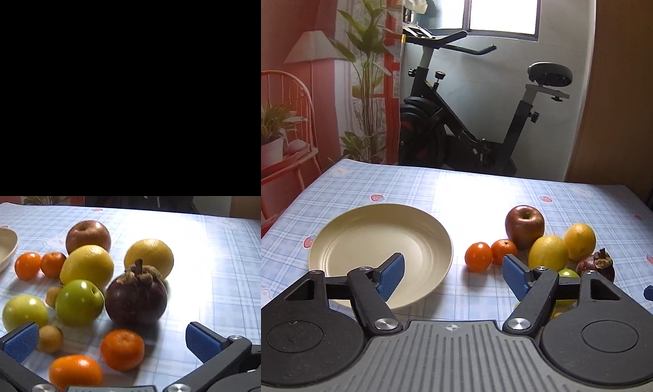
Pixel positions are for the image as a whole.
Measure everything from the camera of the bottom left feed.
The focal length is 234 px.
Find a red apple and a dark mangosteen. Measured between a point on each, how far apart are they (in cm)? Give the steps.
Red apple: at (88, 238), depth ≈ 30.1 cm
Dark mangosteen: at (136, 296), depth ≈ 20.5 cm
Difference in the image plane ≈ 8.2 cm
Depth difference = 30.1 - 20.5 = 9.6 cm
Straight-line distance = √(difference in the image plane² + depth difference²) = √(8.2² + 9.6²) = 12.6 cm
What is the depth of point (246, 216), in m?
0.542
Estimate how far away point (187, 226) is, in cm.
43.1
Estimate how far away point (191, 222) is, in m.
0.449
